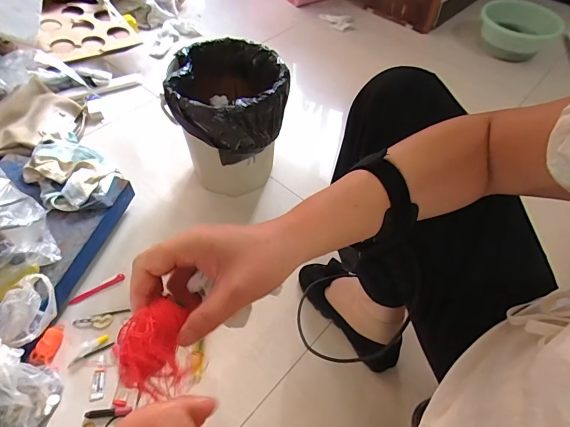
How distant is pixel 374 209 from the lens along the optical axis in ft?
1.032

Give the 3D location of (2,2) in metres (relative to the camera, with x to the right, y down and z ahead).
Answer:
(-0.608, -0.453, 0.814)

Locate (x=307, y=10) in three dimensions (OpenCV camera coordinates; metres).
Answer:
(0.081, -0.747, 1.391)

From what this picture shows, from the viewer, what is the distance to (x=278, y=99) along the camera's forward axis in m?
0.711

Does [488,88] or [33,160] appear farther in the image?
[488,88]

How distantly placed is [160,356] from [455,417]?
27.4cm

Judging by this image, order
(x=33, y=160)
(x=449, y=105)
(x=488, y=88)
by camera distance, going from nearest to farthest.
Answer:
(x=449, y=105)
(x=33, y=160)
(x=488, y=88)

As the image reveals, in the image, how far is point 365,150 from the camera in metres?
0.555

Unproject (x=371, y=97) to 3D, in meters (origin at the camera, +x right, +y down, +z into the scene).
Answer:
(0.107, -0.144, 0.470)

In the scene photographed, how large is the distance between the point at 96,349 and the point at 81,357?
2.7 centimetres

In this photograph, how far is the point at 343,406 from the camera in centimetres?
63.8

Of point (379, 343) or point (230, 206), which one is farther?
point (230, 206)

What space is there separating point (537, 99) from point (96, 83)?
4.399 feet

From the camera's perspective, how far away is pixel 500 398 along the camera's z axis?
0.316m

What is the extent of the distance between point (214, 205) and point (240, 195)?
6.5 centimetres

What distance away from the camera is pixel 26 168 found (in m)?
0.795

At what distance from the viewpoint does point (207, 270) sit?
271 millimetres

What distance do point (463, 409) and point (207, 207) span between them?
0.663 meters

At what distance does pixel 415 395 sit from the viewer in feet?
2.081

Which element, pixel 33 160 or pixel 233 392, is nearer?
pixel 233 392

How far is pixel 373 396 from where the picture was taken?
0.641 metres

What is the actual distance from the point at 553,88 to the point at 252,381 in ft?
4.125

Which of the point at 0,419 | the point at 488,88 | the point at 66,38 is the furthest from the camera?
the point at 488,88
